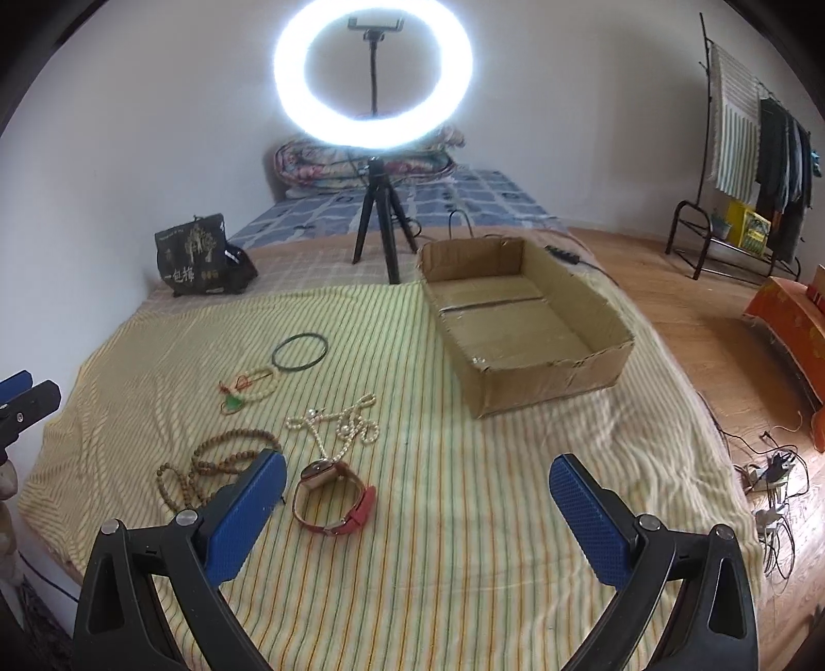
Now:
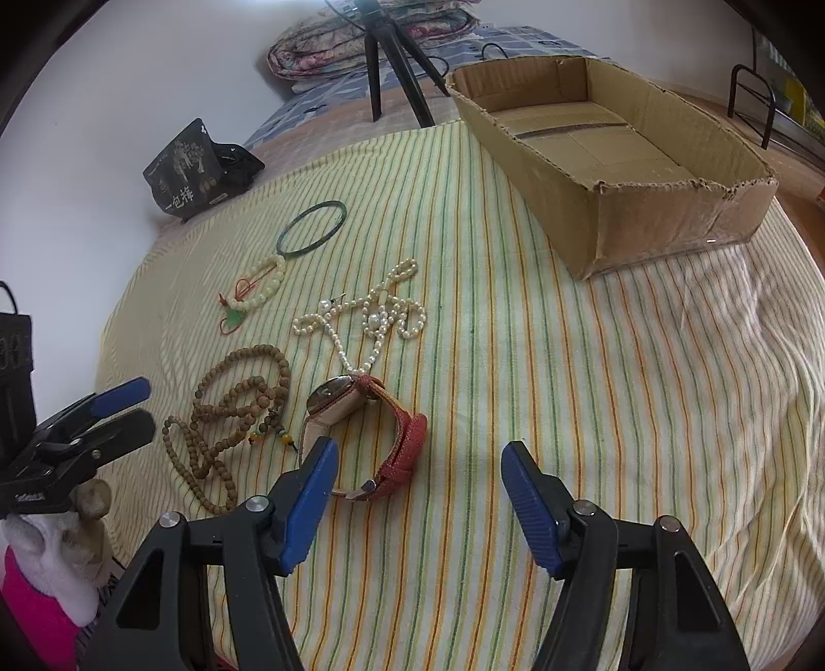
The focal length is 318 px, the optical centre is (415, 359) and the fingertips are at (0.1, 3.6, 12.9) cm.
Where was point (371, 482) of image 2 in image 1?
[339, 521]
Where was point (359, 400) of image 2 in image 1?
[334, 475]
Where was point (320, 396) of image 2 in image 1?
[312, 468]
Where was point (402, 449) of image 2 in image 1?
[361, 503]
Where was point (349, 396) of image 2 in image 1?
[329, 471]
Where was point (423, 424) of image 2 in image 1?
[374, 492]
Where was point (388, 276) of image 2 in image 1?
[356, 403]
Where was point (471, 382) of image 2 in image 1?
[404, 472]
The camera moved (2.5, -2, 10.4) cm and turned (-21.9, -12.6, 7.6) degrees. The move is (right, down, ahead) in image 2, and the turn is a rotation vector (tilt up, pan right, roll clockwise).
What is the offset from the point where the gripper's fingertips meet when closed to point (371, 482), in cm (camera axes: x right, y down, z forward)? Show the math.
Same point in image 1: (339, 521)
Lens distortion: too large to triangulate
Depth ≈ 12.5 cm
Right of the camera ≈ -1.8 cm
Down from the camera ≈ 5.1 cm
Offset = (right, down, depth) - fingertips = (-1.8, 5.1, 12.5) - (0.1, 3.6, 12.9) = (-1.9, 1.5, -0.4) cm
Is that point where the fingertips would close? maybe
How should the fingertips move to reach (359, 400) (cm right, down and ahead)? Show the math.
Same point in image 1: (334, 475)
Lens distortion: too large to triangulate
Depth ≈ 15.2 cm
Right of the camera = (x - centre x) · depth / focal length = (359 - 415) · 15.2 / 318 = -2.7 cm
Down from the camera = (y - centre y) · depth / focal length = (400 - 359) · 15.2 / 318 = 2.0 cm
Offset = (right, down, depth) - fingertips = (-2.7, 2.0, 15.2) - (0.1, 3.6, 12.9) = (-2.8, -1.6, 2.3) cm
Is that point where the fingertips would close? no
